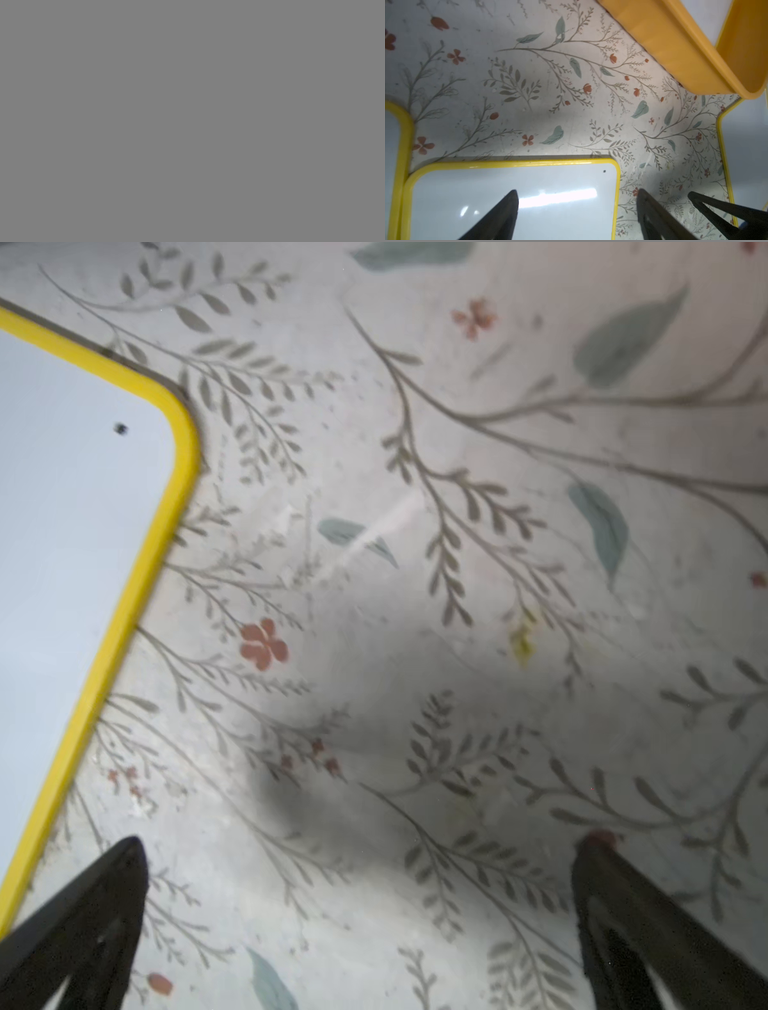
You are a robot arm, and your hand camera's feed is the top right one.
finger alignment to the box at x=675, y=52 (cm): right: 11.6 / up: 8.3
the box at x=675, y=52 depth value (cm): 15.7
